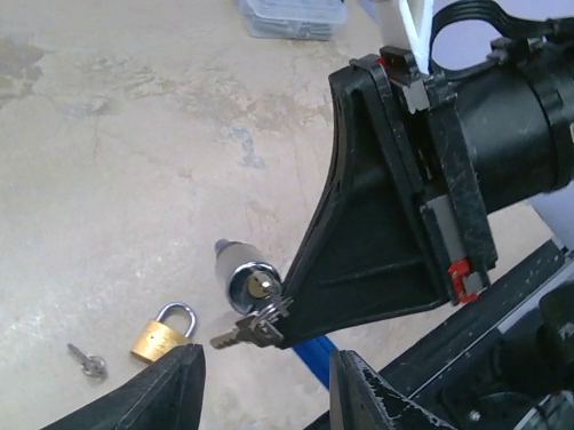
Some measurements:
**Along the tool's pointing axis, how far past the tip is the small key at 93,363 in millimetres?**
113 millimetres in the pointing direction.

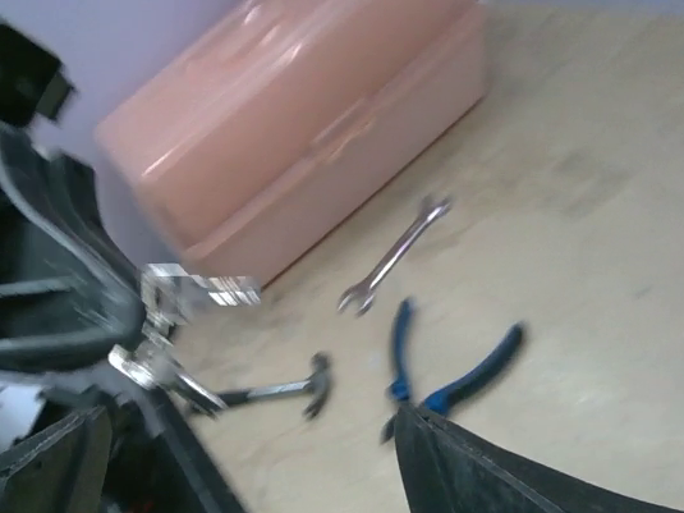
**Along the tool's pointing axis, how far past the tip is the small hammer in millimetres?**
232 millimetres in the pointing direction.

